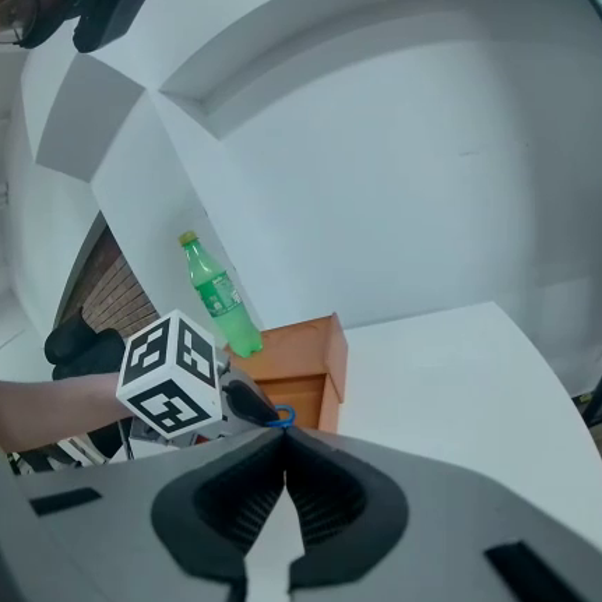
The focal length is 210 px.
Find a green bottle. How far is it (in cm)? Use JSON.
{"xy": [219, 295], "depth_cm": 33.1}
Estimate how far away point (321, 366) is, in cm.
27.9
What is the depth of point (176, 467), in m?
0.064
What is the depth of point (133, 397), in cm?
13.3
